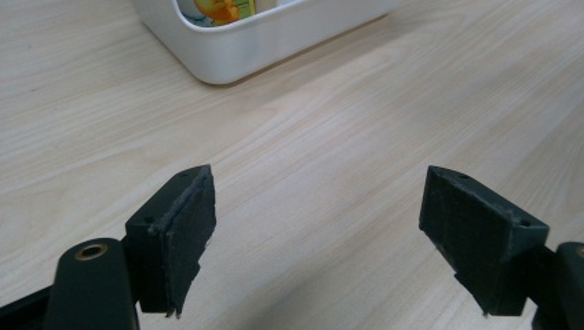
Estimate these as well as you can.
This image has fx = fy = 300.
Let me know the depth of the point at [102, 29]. 0.245 metres.
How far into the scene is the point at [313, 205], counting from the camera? 0.169 metres.
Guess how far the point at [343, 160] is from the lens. 0.188 metres.
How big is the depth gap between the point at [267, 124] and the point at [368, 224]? 0.036 metres.
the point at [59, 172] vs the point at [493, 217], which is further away The point at [59, 172].
